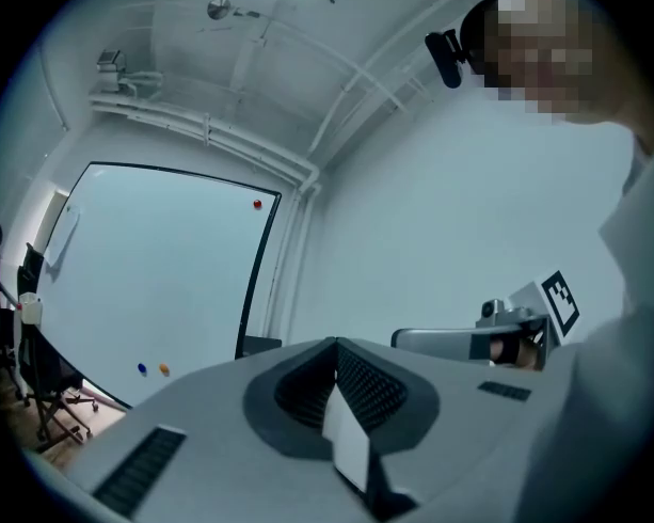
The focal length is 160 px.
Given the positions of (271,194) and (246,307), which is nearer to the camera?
(246,307)

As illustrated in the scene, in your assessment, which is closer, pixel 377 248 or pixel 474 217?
pixel 474 217

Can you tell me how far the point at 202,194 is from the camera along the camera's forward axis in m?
0.47

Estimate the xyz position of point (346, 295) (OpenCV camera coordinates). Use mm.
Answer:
(156, 276, 1296)

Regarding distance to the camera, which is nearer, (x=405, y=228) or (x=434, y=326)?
(x=434, y=326)

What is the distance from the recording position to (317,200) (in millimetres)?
2149

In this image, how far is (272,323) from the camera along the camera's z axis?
1474mm

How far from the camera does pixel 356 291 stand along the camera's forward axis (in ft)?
3.96

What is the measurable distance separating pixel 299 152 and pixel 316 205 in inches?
31.72

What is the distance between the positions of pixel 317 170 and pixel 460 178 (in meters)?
1.41

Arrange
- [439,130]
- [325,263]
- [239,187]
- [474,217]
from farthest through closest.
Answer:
[325,263] → [439,130] → [474,217] → [239,187]

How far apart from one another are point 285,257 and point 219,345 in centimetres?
134.3

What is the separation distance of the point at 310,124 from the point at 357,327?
8.339ft

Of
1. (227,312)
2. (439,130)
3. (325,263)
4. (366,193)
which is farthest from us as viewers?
(325,263)

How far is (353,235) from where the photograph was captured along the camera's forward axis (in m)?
1.45

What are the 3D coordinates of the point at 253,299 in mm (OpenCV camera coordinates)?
(-697, 360, 1436)

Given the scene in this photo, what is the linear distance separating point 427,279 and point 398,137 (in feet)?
4.74

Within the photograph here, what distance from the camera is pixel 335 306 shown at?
136.3cm

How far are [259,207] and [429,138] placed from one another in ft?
4.55

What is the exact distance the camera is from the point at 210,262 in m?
0.44

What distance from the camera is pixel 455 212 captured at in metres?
0.72

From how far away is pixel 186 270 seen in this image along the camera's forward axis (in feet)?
1.33

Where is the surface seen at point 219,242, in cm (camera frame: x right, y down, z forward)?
(-34.2, -5.8, 45.7)
